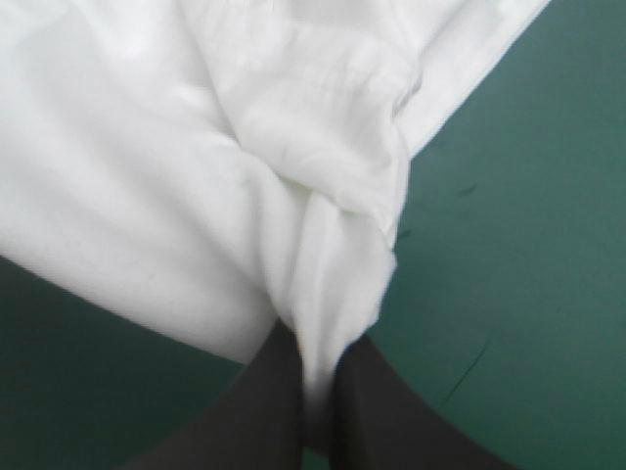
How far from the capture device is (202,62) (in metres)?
0.194

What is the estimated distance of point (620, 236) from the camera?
0.210 metres

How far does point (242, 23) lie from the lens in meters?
0.191

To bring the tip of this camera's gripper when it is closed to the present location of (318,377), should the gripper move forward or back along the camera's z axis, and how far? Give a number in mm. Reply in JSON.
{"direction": "back", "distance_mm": 22}

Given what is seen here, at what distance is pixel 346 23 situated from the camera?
0.613 ft

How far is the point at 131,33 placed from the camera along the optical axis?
19.6 cm

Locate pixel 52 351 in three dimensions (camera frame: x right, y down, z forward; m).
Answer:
(-0.118, 0.063, 0.222)

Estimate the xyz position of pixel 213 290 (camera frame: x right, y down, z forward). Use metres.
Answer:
(-0.037, 0.030, 0.184)

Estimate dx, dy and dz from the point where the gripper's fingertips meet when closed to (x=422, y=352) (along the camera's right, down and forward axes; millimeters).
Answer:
(48, 31, 94)

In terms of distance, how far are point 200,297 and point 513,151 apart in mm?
144

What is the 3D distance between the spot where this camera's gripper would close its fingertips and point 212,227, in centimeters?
7.0

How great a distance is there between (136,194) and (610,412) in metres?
0.222

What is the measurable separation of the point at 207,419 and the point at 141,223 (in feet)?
0.421

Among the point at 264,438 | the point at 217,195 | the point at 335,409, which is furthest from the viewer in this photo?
the point at 217,195

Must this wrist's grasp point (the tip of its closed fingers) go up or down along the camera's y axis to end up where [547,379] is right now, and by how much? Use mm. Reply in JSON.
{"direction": "down", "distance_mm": 41}

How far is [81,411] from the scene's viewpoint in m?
0.223

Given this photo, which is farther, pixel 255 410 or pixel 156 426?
pixel 156 426

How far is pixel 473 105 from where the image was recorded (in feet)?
0.685

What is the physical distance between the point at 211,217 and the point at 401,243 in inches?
3.38

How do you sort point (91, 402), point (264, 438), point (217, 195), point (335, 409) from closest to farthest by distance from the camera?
point (264, 438)
point (335, 409)
point (217, 195)
point (91, 402)

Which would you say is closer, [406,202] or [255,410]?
[255,410]

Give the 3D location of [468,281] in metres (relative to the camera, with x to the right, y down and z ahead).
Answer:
(0.069, 0.030, 0.214)

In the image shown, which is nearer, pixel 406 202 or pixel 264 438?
pixel 264 438

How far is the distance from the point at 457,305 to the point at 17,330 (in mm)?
199

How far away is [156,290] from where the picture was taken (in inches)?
7.36

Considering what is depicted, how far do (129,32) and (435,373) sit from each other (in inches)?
7.65

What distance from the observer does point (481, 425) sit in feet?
0.712
